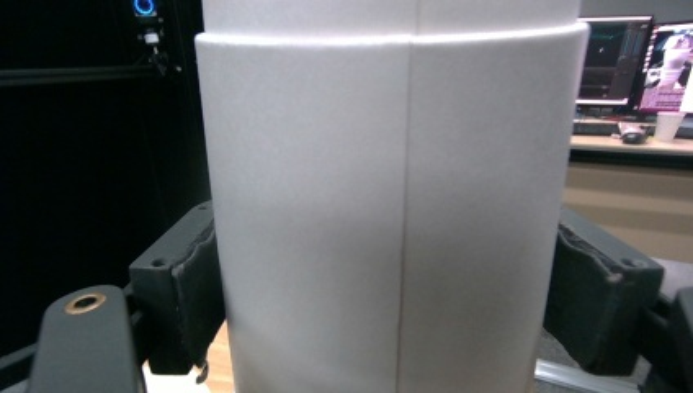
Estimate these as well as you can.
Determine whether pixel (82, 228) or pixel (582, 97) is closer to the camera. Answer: Pixel (82, 228) is in front.
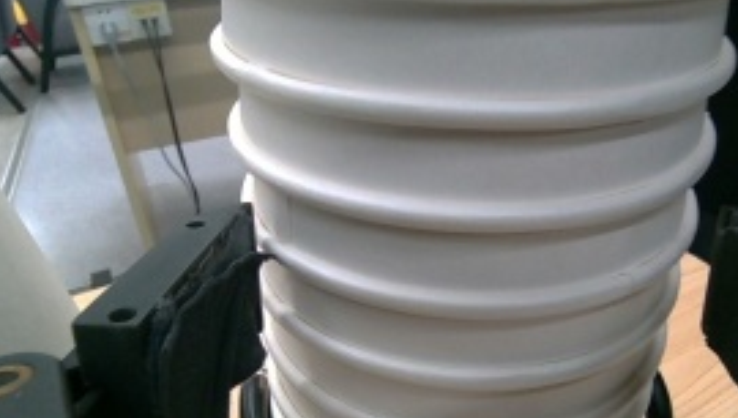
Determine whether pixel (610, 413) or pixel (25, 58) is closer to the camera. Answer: Pixel (610, 413) is in front.
